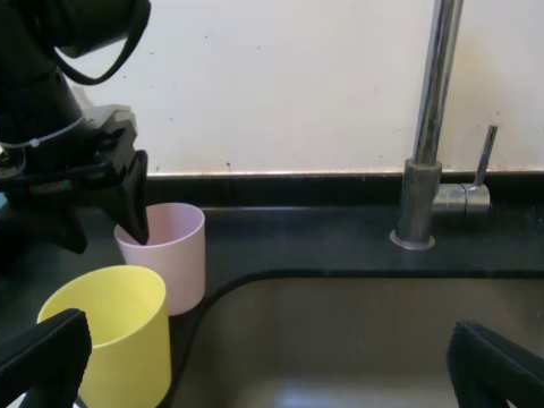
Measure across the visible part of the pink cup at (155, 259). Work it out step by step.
Physical size ≈ 6.6 cm
Edge pixels: (124, 259), (204, 259)
Size in pixels = 204 - 124 = 80 px
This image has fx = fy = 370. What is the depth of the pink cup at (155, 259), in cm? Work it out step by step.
Distance = focal length × physical size / size in pixels = 370 × 6.6 / 80 = 30.5 cm
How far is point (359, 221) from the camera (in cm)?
46.2
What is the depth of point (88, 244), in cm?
44.5
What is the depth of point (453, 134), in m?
0.469
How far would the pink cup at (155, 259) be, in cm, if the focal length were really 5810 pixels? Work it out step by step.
Distance = focal length × physical size / size in pixels = 5810 × 6.6 / 80 = 479.3 cm
